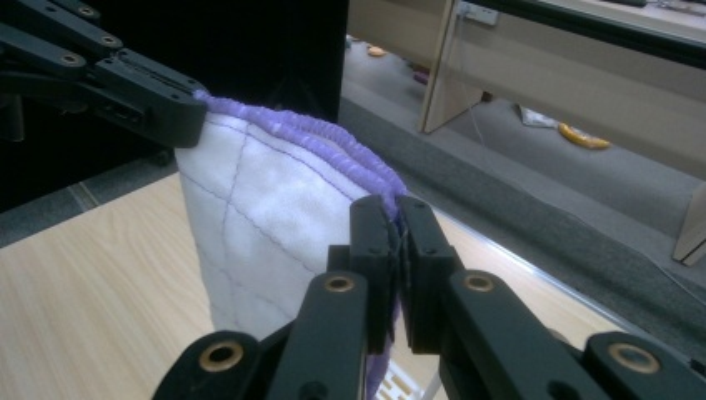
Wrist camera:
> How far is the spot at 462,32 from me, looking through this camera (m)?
It's about 1.479 m away.
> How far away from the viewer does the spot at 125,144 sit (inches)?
Roughly 55.6 in.
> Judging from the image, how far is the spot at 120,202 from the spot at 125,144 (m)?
Estimated: 1.083 m.
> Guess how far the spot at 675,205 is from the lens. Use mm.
It's about 1547 mm away.
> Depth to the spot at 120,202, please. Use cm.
The spot at 120,202 sits about 51.2 cm away.
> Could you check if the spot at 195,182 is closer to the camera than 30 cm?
yep
